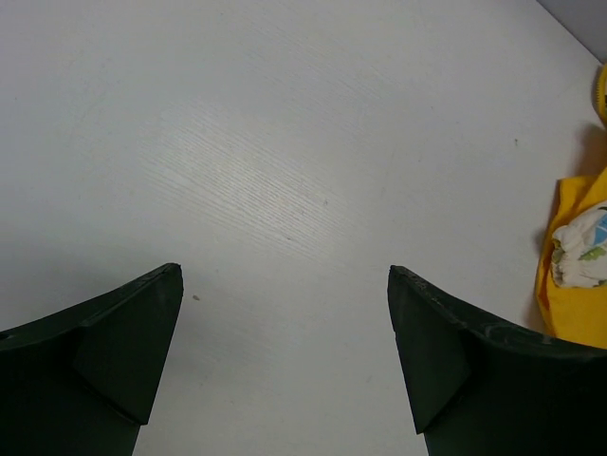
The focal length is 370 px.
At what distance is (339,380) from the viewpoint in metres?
0.379

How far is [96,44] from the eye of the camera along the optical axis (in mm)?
307

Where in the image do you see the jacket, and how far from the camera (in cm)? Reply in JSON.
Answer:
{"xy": [574, 313], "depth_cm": 44.6}

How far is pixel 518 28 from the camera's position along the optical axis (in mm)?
443

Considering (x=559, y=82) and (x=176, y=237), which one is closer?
(x=176, y=237)

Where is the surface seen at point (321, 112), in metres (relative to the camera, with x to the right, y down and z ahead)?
(0.025, -0.118, 0.368)

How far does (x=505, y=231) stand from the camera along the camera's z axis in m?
0.441

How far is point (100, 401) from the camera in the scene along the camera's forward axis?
9.0 centimetres

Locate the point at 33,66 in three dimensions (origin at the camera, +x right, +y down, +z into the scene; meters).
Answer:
(-0.209, -0.132, 0.293)

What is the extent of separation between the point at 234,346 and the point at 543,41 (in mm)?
511

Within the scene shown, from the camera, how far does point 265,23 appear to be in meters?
0.349

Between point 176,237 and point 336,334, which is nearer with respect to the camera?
point 176,237

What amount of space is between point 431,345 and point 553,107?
497 millimetres

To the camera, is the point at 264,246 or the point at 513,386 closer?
the point at 513,386

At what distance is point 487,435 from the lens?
7.4 cm

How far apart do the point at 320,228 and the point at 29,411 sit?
0.313 m

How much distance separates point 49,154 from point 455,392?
33.3 centimetres

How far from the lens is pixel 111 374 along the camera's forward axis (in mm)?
96
